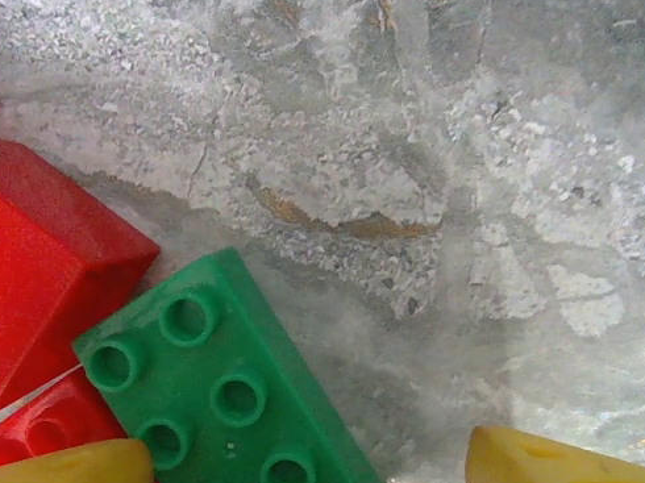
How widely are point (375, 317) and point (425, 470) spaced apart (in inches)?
1.37

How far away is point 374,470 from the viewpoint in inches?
4.28

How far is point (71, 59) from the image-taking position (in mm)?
106

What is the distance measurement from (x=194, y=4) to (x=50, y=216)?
0.052 m

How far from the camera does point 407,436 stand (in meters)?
0.108

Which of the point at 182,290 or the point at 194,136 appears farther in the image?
the point at 194,136

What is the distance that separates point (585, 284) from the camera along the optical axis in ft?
0.340

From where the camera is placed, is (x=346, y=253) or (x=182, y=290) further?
(x=346, y=253)

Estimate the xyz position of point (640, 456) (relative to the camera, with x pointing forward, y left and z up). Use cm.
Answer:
(10.5, -6.5, -4.4)

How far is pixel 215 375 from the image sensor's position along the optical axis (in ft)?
0.286

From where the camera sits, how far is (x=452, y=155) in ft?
0.339

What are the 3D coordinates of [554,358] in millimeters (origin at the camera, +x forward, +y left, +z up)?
(105, -47, -24)

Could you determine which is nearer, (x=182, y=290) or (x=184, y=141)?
(x=182, y=290)

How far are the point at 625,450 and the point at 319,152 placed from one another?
0.087 meters

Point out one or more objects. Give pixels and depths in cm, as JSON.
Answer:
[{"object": "green brick", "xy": [231, 404], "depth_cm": 8.7}]

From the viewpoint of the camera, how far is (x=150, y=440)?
8.9 cm

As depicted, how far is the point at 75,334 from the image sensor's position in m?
0.088

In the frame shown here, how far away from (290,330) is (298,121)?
0.043 meters
